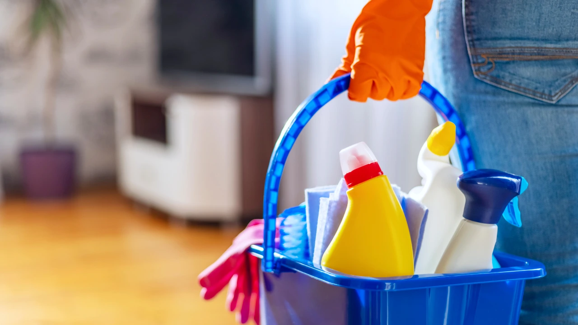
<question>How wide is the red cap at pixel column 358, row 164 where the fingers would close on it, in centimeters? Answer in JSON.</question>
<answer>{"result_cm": 4.5}</answer>
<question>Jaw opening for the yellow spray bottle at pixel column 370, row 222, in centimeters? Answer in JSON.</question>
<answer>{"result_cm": 8.5}</answer>
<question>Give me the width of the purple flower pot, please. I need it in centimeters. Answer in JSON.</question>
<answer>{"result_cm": 22.3}</answer>
